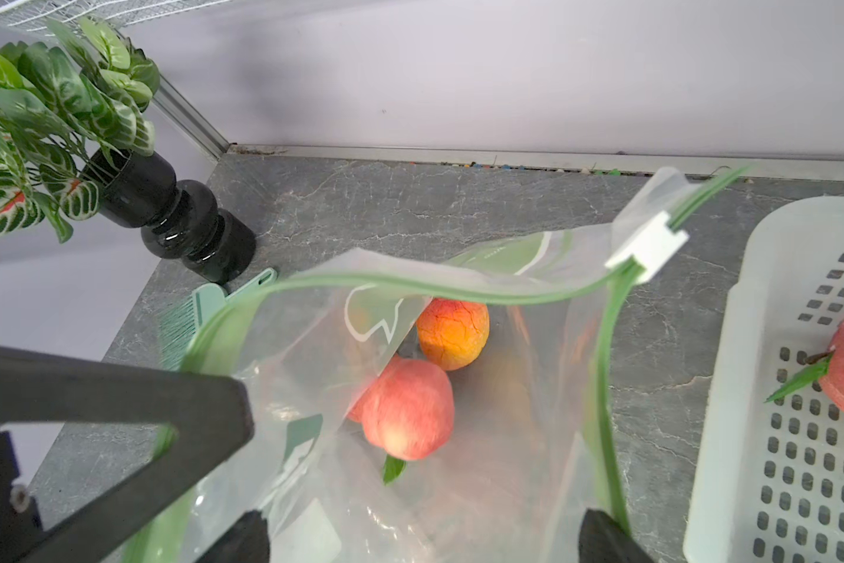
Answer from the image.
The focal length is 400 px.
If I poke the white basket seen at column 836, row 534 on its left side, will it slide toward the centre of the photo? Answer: no
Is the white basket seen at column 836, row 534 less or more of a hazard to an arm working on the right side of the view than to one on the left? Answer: more
